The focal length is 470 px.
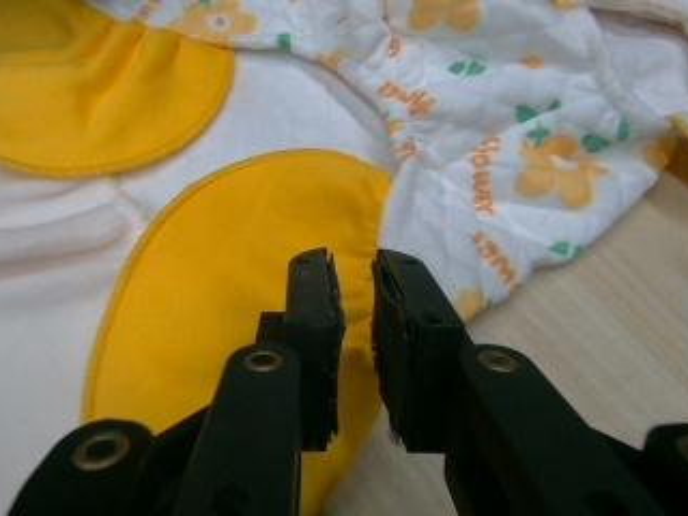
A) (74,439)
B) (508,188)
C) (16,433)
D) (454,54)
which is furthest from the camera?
(454,54)

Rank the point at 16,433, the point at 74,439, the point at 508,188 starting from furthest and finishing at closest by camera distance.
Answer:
the point at 508,188, the point at 16,433, the point at 74,439

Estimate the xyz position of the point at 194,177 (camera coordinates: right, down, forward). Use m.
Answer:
(-0.050, -0.027, 0.154)

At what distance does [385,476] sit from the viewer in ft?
0.388

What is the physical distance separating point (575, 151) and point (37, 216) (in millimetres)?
180

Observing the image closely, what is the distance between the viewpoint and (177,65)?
0.567 feet

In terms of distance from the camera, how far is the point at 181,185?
152 millimetres

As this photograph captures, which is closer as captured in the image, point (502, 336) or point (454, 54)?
point (502, 336)

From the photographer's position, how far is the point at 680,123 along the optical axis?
16.8cm

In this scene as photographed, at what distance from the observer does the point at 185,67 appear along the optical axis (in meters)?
0.173

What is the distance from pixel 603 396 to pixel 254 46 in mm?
166

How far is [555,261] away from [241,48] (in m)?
0.137

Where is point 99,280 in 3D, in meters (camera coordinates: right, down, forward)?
(-0.074, 0.007, 0.136)

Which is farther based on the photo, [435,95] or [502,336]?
[435,95]

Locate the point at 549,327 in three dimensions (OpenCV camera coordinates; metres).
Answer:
(0.059, 0.020, 0.140)

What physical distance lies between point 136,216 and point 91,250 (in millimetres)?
17

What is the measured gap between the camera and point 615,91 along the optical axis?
0.551 ft

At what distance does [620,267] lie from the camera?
15.1 centimetres

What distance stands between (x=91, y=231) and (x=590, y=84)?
0.579 feet

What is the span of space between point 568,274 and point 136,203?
13.9cm

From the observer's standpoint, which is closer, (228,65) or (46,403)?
(46,403)

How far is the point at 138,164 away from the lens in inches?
6.00

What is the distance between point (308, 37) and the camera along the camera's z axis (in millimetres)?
182
